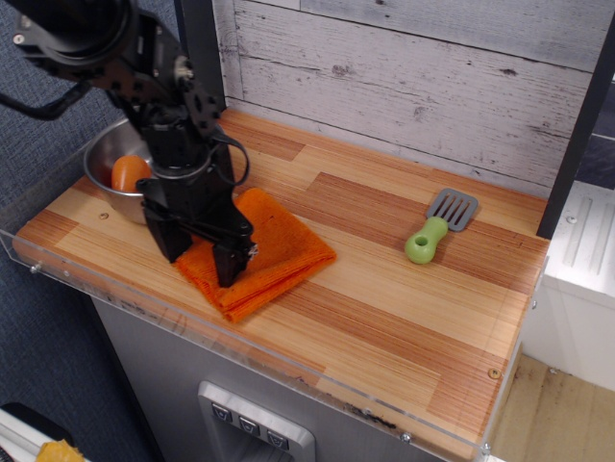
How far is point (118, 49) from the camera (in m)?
0.255
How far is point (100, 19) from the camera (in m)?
0.240
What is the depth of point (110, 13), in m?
0.247
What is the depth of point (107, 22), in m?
0.245
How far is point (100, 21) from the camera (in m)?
0.240
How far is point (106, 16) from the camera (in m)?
0.244
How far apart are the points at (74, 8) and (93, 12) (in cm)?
1.3
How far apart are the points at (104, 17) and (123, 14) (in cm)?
1.0
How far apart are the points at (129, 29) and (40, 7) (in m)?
0.037
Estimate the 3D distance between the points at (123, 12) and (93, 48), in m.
0.020
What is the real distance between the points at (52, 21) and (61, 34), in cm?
1.1
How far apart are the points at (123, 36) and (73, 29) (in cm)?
2.0
